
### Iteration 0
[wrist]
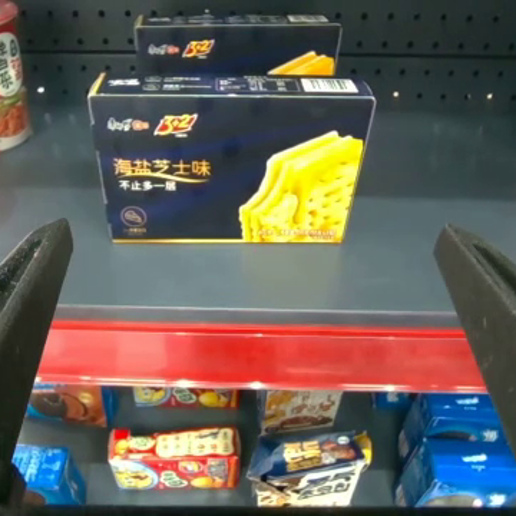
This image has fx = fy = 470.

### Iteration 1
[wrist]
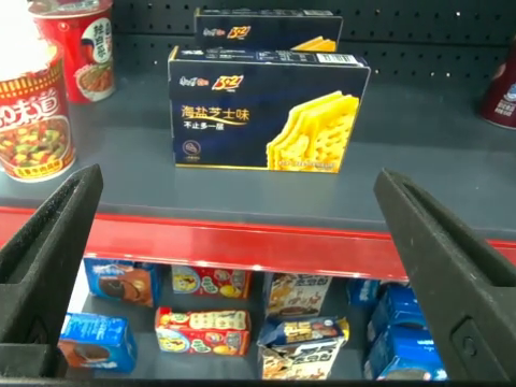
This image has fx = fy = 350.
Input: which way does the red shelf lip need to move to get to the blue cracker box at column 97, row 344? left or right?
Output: left
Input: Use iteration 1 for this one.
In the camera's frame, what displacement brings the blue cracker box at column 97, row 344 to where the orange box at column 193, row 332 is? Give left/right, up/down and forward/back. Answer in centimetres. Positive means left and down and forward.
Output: -14.5, -0.5, +3.6
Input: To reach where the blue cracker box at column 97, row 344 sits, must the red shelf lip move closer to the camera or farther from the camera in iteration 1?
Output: farther
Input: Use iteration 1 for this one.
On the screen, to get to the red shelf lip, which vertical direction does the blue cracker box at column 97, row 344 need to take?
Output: up
